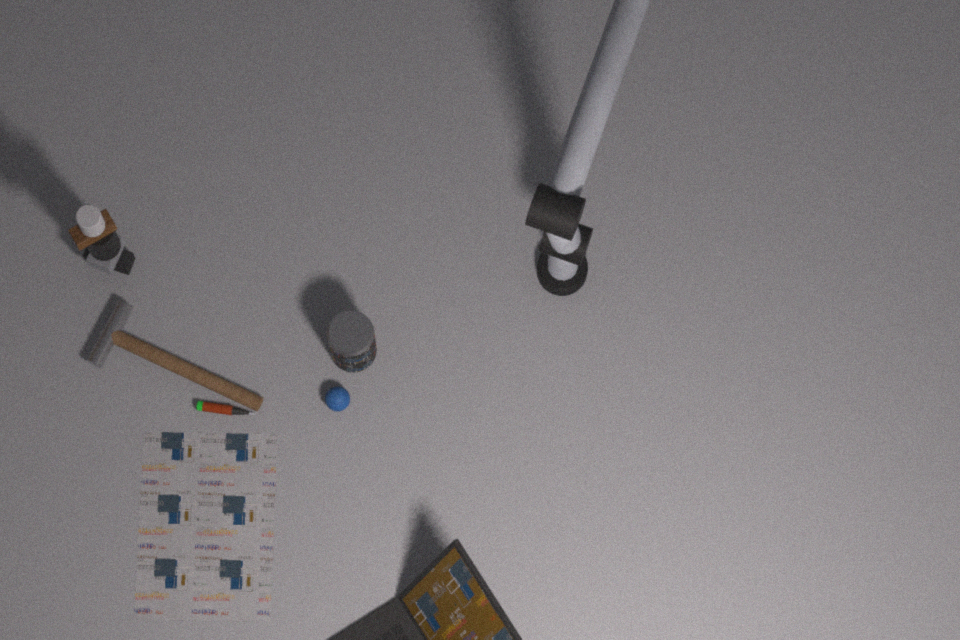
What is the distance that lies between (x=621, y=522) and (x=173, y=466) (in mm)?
707

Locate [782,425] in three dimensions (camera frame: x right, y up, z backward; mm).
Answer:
(477, -166, -3810)

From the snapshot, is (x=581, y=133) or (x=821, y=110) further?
(x=821, y=110)

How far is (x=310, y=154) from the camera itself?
392.9 cm

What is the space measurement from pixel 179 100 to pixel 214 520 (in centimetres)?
70.2

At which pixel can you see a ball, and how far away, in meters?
(337,398), 3.778 meters

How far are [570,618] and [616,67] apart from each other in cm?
88.6

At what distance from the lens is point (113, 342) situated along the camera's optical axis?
12.539ft

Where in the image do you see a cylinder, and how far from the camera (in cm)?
[90, 220], 365.9 cm

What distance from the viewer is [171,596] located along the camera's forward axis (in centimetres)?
373.2

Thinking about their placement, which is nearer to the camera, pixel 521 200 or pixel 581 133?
pixel 581 133

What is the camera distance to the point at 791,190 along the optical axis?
12.846ft

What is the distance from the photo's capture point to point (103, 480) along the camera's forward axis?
3.78m

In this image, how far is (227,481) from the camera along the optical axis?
378.2 centimetres

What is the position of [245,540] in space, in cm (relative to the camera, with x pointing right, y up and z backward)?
(-36.5, -34.3, -375.7)

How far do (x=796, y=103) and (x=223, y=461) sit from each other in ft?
3.61

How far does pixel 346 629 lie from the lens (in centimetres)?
370.9

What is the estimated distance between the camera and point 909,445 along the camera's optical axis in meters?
3.80
